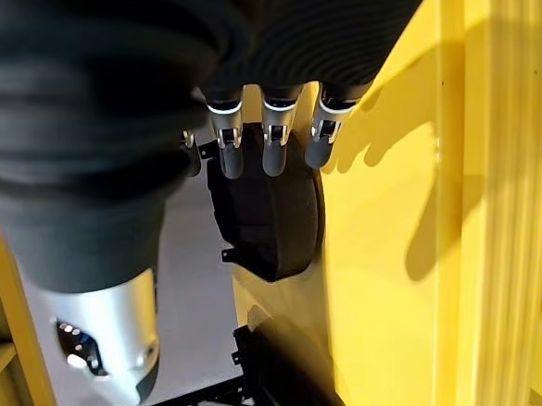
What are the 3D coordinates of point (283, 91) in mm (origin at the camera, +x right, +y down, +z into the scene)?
(5, -46, 124)

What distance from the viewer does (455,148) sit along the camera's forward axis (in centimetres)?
12.3

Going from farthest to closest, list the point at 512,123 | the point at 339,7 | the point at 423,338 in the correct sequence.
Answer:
the point at 423,338, the point at 512,123, the point at 339,7

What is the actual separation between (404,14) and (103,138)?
69 millimetres

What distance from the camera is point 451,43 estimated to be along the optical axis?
118 millimetres

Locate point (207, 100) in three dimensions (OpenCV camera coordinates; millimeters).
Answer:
(-29, -47, 138)

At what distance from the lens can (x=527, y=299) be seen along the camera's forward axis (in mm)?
125

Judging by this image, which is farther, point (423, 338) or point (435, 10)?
point (423, 338)

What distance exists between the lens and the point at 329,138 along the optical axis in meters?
0.14

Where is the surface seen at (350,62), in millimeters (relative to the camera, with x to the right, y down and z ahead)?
(21, -37, 82)

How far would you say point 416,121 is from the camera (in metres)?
0.13

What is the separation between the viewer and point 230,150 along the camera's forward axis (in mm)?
175

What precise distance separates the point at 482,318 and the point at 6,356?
0.58 metres

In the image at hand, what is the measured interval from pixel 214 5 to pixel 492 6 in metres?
0.11

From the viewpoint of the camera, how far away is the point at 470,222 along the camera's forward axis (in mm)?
119

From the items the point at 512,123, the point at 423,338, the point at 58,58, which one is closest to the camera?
the point at 58,58

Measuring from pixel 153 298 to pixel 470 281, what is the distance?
0.12 m

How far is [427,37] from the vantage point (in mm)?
123

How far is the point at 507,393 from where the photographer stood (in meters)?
0.13

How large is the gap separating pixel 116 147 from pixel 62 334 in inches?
1.85

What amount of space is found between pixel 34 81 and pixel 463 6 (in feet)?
0.46

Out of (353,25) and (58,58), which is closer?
(58,58)

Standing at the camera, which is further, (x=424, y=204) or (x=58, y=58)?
(x=424, y=204)
